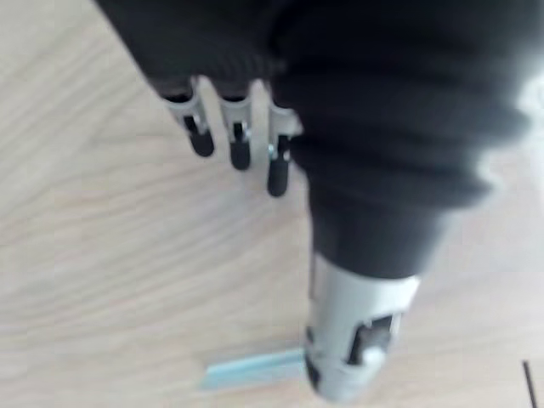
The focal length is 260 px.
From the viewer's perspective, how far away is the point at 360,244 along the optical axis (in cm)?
5.6

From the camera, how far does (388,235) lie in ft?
0.17

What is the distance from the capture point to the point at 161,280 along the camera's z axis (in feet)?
0.75

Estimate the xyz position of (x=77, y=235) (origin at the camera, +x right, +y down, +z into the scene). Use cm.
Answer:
(-18.6, 2.4, 23.8)

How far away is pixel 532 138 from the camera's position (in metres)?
0.16

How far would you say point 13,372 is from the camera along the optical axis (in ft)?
0.89

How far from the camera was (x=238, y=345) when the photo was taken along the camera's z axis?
0.23m

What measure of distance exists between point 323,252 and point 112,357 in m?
0.28

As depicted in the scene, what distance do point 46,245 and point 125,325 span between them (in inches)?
4.25

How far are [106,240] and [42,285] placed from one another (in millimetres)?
90

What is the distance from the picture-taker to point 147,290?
0.765 feet

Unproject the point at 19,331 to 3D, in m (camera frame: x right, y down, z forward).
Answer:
(-0.271, 0.127, 0.263)

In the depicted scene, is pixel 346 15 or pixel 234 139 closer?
pixel 346 15

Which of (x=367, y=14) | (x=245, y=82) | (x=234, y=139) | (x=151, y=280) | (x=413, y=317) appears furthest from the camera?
(x=151, y=280)

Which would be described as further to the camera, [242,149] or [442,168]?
[242,149]

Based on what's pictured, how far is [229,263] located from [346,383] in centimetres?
14.9

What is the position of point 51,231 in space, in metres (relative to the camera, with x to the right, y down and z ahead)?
(-0.214, 0.021, 0.241)

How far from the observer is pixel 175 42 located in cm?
5.0

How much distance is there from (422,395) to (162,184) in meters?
0.27

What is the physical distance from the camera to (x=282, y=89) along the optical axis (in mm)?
50

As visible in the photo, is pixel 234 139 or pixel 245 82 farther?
pixel 234 139

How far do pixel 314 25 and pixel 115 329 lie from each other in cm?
29.6

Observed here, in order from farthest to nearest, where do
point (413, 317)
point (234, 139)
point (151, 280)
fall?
1. point (151, 280)
2. point (413, 317)
3. point (234, 139)
